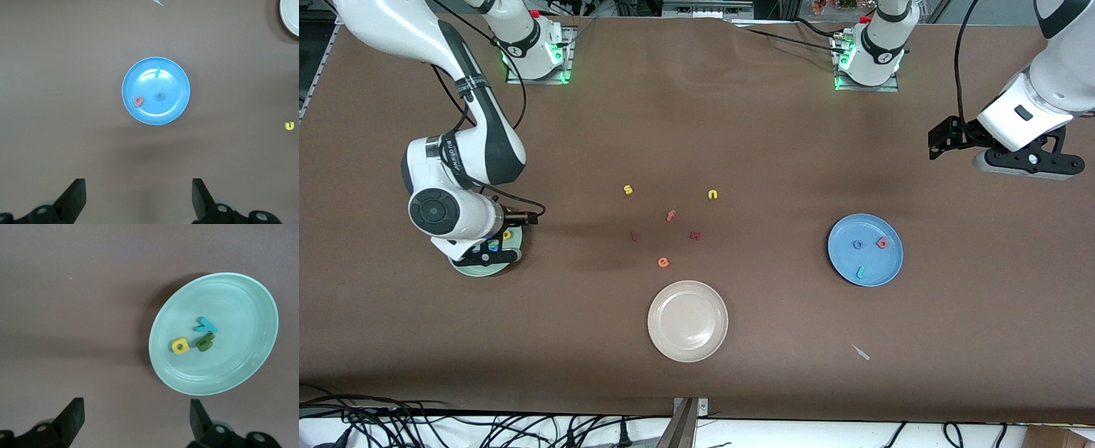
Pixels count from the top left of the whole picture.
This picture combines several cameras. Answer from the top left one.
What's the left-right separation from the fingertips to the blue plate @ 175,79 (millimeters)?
right 81 millimeters

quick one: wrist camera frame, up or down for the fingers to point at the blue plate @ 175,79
up

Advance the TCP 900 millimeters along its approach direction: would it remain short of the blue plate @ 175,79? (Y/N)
N

